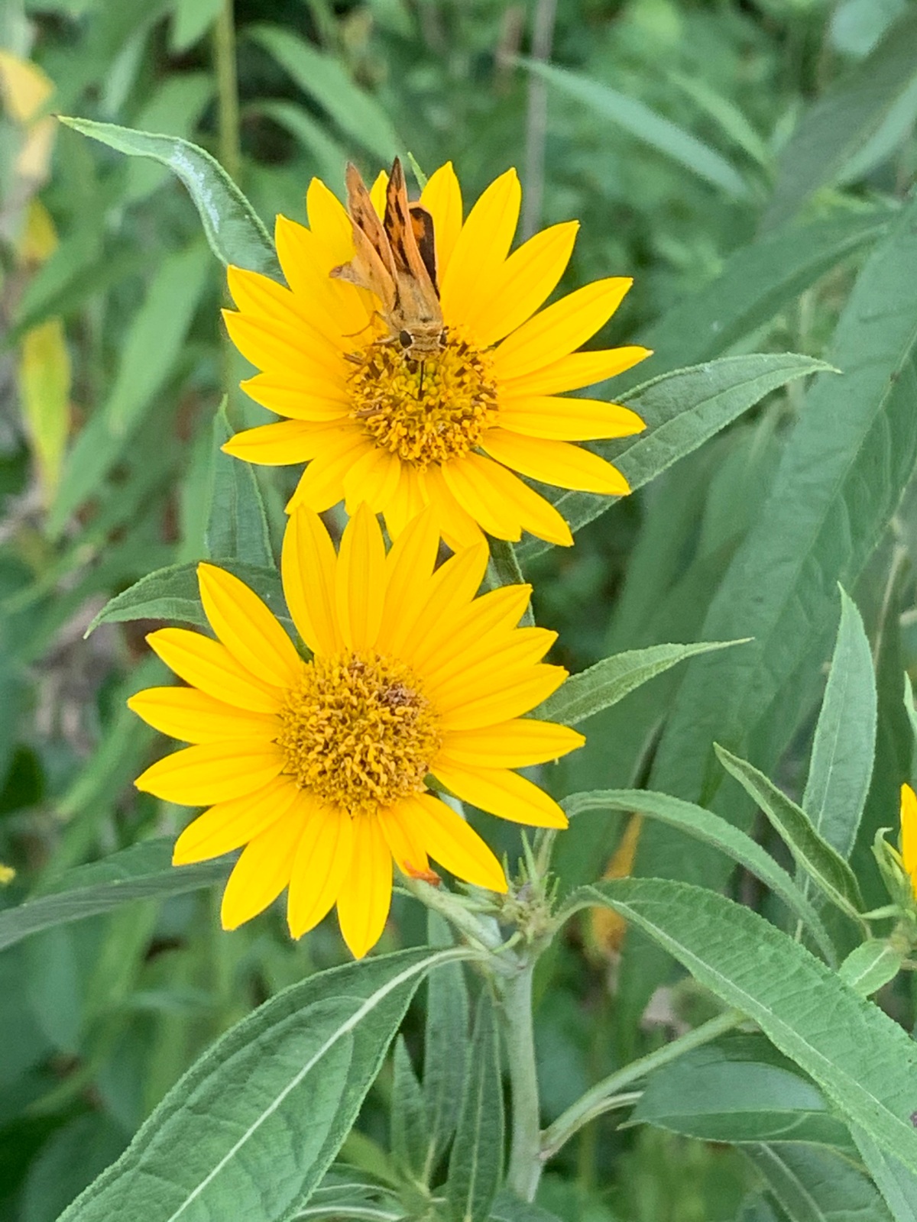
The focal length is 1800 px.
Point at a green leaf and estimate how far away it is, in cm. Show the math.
Pixel: (682, 421)
Opposite edges: (519, 550), (790, 352)
Span in pixels = √((790 − 519)² + (550 − 352)²) = 336 px
Real span ≈ 3.9 cm
Depth = focal length × real span ÷ span in pixels = 1800 × 3.9 ÷ 336 = 20.9 cm
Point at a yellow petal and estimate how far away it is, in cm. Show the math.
Pixel: (480, 247)
Opposite edges: (446, 324), (513, 170)
Span in pixels = √((513 − 446)² + (324 − 170)²) = 168 px
Real span ≈ 2.1 cm
Depth = focal length × real span ÷ span in pixels = 1800 × 2.1 ÷ 168 = 22.5 cm
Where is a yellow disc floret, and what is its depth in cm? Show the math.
Pixel: (358, 731)
Opposite edges: (315, 657), (397, 800)
Span in pixels = √((397 − 315)² + (800 − 657)²) = 165 px
Real span ≈ 2.0 cm
Depth = focal length × real span ÷ span in pixels = 1800 × 2.0 ÷ 165 = 21.8 cm
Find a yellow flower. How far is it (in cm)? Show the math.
Pixel: (352, 722)
Opposite edges: (176, 861), (529, 586)
Span in pixels = √((529 − 176)² + (861 − 586)²) = 447 px
Real span ≈ 5.2 cm
Depth = focal length × real span ÷ span in pixels = 1800 × 5.2 ÷ 447 = 20.9 cm
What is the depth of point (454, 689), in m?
0.216
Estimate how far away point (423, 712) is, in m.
0.217
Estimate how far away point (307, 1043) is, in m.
0.203
